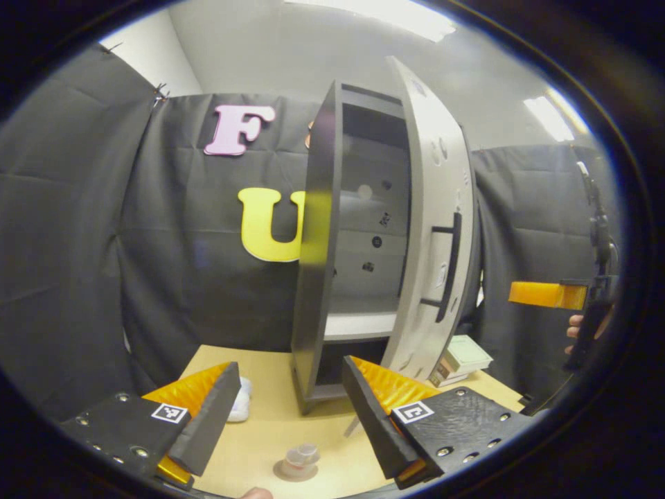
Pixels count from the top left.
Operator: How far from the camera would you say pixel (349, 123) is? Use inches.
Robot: Around 22.9 inches.
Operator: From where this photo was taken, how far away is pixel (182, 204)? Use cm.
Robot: Around 71.4 centimetres.
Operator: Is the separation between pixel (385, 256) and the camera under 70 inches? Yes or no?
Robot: Yes.
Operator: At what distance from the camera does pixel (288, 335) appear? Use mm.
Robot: Around 894 millimetres.
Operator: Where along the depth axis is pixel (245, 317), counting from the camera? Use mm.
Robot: Around 823 millimetres.
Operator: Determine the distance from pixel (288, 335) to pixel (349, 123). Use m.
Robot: Around 0.955 metres.
